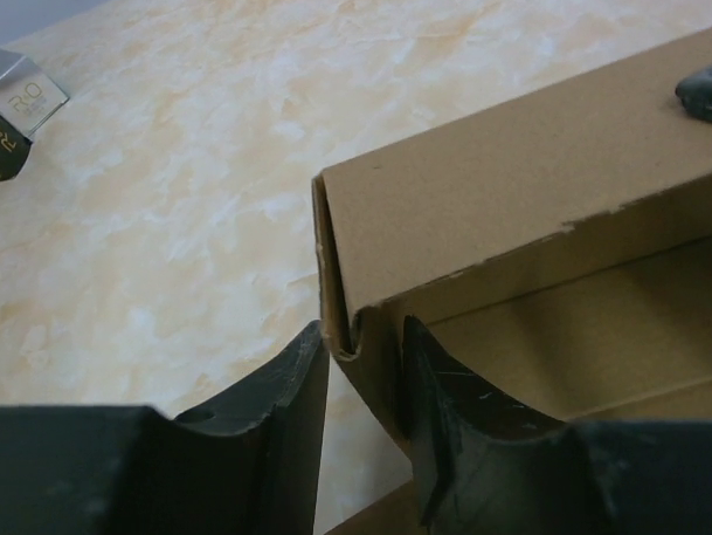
Question: Tell me the distance from the camera to point (310, 80).
A) 0.185m
B) 0.295m
Answer: B

Question: Tell me the distance from the camera to point (598, 117).
A) 0.102m
B) 0.047m
C) 0.022m
D) 0.010m
Answer: A

Question: Tell me the distance from the camera to point (105, 129).
A) 0.185m
B) 0.333m
C) 0.057m
D) 0.103m
Answer: B

Question: Tell me the distance from the camera to point (14, 232).
A) 0.296m
B) 0.520m
C) 0.914m
D) 0.168m
Answer: A

Question: Tell me the distance from the camera to point (534, 199).
A) 0.174m
B) 0.330m
C) 0.627m
D) 0.091m
Answer: D

